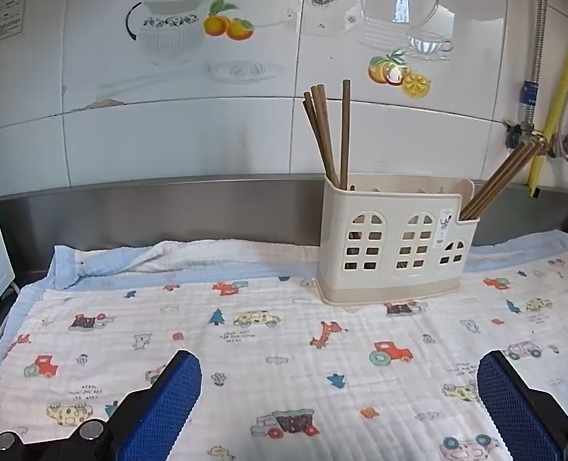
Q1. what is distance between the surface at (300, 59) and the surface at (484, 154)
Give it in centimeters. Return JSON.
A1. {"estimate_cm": 34.5}

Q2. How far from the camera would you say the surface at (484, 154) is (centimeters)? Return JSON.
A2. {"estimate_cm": 52.7}

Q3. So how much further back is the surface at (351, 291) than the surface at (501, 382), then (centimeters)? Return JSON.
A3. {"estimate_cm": 32.2}

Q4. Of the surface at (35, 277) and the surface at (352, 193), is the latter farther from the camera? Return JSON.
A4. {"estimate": false}

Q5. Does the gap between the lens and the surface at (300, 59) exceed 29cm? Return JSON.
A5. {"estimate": true}

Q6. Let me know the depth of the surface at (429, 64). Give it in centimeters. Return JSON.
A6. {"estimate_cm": 45.4}

